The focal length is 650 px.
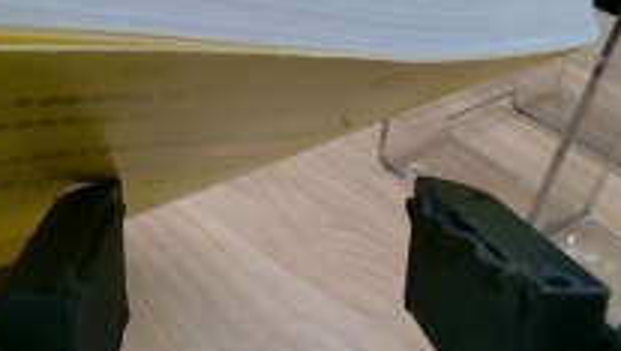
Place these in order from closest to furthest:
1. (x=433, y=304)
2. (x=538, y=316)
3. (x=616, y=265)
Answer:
(x=538, y=316) → (x=433, y=304) → (x=616, y=265)

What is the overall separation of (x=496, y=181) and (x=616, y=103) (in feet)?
0.28

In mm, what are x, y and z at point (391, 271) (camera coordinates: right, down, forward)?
(31, 38, 268)

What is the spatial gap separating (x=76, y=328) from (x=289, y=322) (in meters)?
0.18

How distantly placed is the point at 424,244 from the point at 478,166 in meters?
0.24

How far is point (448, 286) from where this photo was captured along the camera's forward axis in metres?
0.09

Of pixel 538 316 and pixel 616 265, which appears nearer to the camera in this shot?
pixel 538 316

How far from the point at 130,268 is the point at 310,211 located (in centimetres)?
8.4

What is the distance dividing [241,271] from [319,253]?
34mm

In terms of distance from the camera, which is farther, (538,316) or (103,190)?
(103,190)

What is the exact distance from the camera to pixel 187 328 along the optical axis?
231 millimetres

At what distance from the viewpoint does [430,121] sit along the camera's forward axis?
0.36 m

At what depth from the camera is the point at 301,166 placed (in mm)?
317

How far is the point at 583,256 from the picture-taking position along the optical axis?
288 mm

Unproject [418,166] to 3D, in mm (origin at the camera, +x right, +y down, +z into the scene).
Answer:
(50, -4, 322)

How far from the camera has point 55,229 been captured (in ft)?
0.27

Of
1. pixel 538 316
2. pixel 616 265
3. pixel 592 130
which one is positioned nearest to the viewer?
pixel 538 316

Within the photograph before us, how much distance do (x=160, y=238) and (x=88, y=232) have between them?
18.9 cm

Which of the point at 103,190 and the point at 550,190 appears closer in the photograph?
the point at 103,190

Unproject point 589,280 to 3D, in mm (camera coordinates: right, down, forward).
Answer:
(30, 11, 76)

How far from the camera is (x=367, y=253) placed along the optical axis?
0.27 m

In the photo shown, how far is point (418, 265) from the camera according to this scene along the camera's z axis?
100 mm

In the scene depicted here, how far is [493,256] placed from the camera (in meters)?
0.08
